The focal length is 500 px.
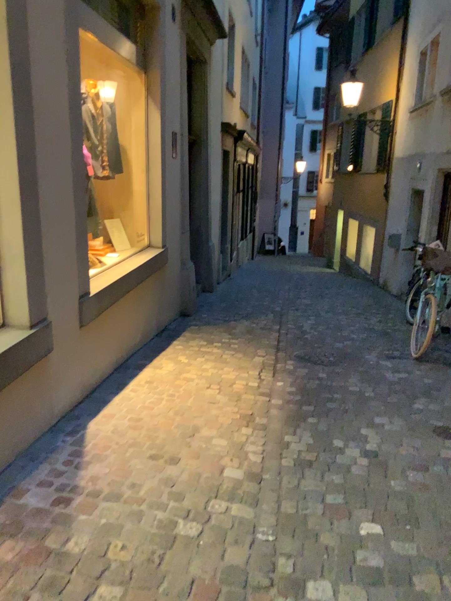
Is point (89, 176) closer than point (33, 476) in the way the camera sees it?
No

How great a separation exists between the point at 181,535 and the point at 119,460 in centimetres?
68

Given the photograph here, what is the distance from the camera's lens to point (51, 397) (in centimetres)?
287

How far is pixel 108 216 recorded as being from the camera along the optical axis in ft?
15.4

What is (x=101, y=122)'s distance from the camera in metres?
4.62

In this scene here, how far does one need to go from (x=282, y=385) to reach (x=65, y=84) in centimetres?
265

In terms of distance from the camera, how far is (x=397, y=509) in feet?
7.64

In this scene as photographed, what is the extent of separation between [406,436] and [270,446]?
2.92 feet

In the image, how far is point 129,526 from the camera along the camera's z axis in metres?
2.07

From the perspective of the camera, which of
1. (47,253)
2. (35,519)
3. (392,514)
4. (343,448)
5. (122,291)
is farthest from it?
(122,291)

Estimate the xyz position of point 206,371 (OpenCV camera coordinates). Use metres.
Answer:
(-0.15, 0.66, 4.26)

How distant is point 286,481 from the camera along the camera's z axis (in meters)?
2.56

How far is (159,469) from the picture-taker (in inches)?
100

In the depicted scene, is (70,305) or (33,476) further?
(70,305)

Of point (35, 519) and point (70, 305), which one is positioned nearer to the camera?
point (35, 519)

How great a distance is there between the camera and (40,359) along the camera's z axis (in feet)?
8.78

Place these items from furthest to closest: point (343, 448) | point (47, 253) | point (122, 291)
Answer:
1. point (122, 291)
2. point (343, 448)
3. point (47, 253)

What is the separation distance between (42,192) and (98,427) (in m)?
1.39

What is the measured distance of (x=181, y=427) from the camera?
10.1 feet

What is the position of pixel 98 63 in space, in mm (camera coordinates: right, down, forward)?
(-1136, -2081, 4488)

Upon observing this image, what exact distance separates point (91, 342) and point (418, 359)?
3.11 m

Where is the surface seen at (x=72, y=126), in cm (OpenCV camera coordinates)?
(-89, -98, 292)

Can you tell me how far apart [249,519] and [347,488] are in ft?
1.92
